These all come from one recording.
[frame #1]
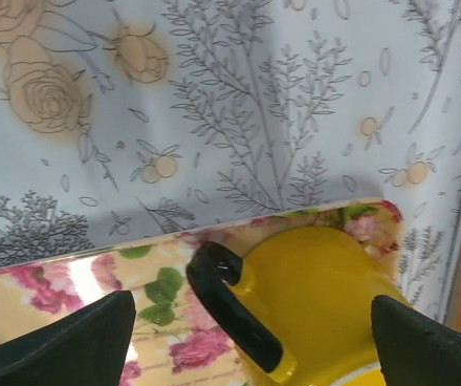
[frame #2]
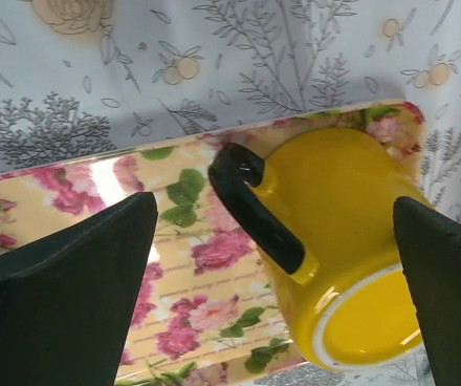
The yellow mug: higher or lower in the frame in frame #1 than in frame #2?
lower

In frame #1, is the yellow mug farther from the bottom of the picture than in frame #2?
no

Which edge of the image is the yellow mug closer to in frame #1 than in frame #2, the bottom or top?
bottom

